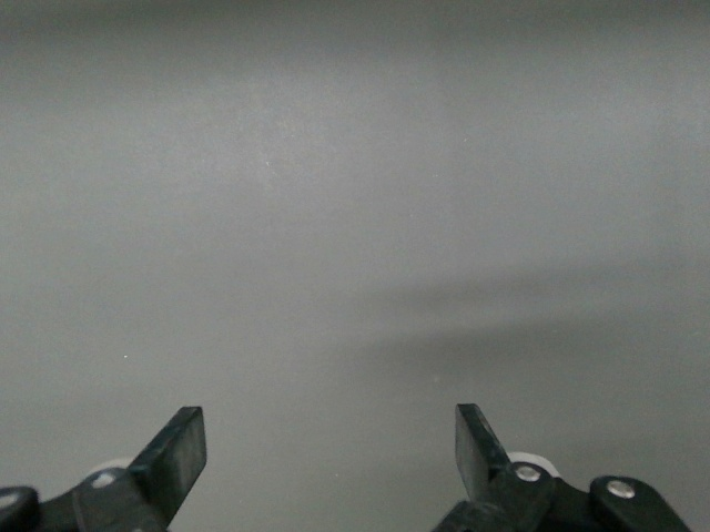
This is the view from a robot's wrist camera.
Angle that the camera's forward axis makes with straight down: 8 degrees
